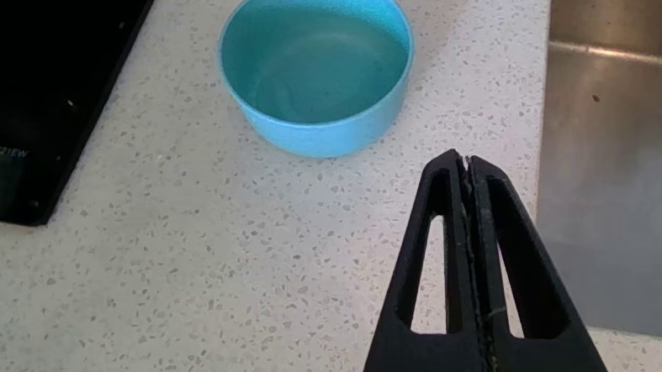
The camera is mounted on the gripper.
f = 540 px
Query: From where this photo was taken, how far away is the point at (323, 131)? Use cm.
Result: 31.9 centimetres
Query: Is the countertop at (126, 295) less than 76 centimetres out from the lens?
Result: yes
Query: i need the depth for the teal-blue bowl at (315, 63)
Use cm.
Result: 38.8 centimetres
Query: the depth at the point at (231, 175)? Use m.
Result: 0.371 metres
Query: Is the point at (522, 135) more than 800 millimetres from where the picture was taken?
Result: no
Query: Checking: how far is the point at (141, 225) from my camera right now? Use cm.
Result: 36.3 centimetres
